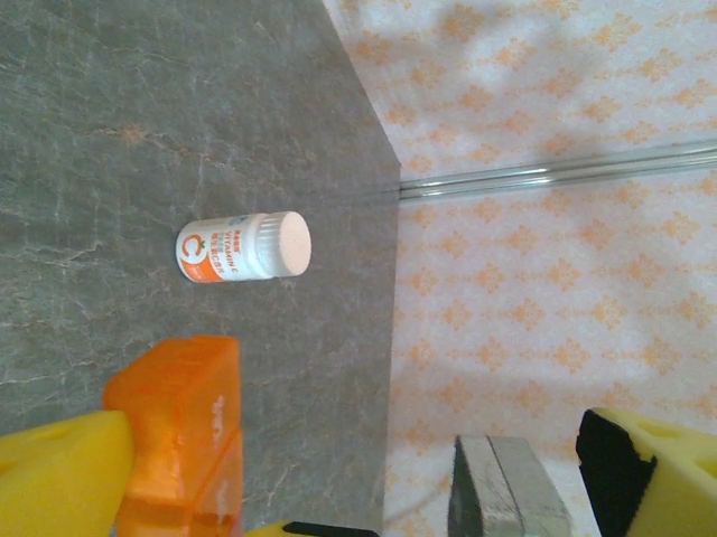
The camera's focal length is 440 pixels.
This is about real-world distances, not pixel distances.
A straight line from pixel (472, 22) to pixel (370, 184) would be 257 mm long.
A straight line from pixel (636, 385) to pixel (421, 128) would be 532 mm long.
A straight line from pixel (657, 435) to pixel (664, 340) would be 726 mm long.
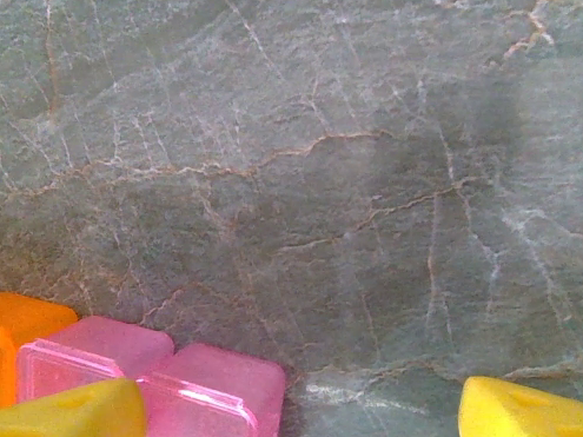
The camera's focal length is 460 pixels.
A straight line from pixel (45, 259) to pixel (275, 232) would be 66 mm long.
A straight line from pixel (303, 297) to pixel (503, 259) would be 42 mm long.
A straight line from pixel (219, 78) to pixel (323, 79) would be 23 mm long.
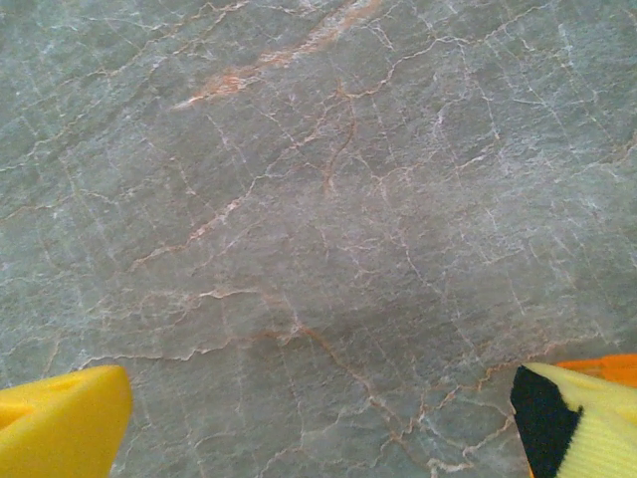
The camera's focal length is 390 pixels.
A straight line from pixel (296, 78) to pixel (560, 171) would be 101 mm long.
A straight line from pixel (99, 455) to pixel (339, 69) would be 141 mm long.
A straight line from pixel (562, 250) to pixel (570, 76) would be 59 mm long.
